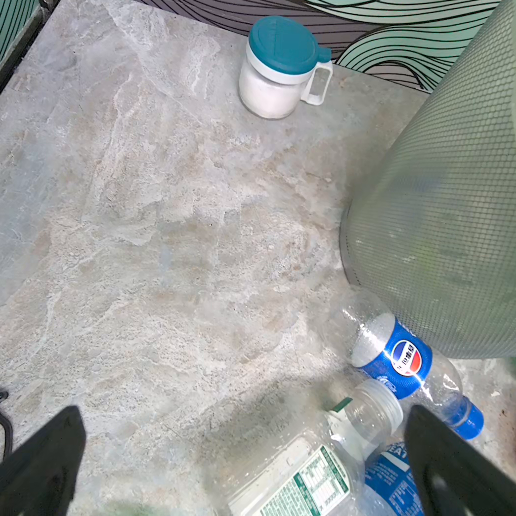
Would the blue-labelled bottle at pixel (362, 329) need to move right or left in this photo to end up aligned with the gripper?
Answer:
left
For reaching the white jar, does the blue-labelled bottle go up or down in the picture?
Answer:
up
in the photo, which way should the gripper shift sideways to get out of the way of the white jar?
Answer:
left
